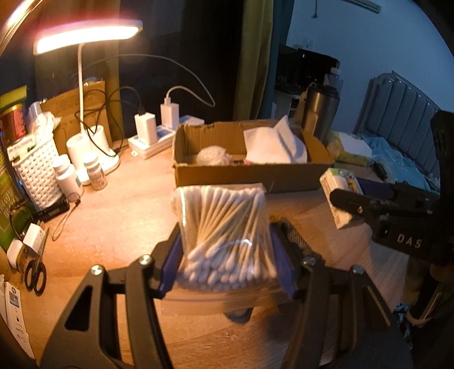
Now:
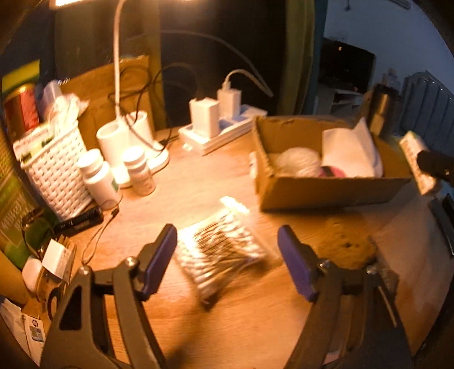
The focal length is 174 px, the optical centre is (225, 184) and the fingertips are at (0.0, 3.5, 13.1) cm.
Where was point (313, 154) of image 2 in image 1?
[221, 149]
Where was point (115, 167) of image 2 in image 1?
[79, 169]
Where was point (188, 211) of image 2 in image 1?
[127, 199]
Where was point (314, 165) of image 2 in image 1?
[221, 158]
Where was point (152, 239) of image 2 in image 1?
[100, 219]
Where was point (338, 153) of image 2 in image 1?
[259, 148]
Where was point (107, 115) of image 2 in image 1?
[74, 128]
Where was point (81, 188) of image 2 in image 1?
[55, 184]
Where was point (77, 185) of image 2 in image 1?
[52, 182]
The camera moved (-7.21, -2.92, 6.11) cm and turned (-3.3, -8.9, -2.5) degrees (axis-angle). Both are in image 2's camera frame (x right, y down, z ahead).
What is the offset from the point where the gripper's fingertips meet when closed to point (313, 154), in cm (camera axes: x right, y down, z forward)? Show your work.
In image 1: (221, 149)
Lens distortion: too large to triangulate
Depth by eye ≈ 19.7 cm
Right of the camera ≈ 11.1 cm
Down from the camera ≈ -3.7 cm
From the fingertips = (right, down, depth) - fingertips = (11.1, -3.7, 19.7) - (0.0, 3.5, 13.1) = (11.1, -7.2, 6.6) cm
Would the fingertips close on that exact spot? no
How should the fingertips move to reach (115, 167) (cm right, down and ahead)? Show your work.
In image 1: (79, 169)
Lens distortion: too large to triangulate
Depth by eye ≈ 23.3 cm
Right of the camera ≈ -17.2 cm
Down from the camera ≈ -2.6 cm
From the fingertips = (right, down, depth) - fingertips = (-17.2, -2.6, 23.3) - (0.0, 3.5, 13.1) = (-17.2, -6.1, 10.2) cm
Would the fingertips close on that exact spot? no
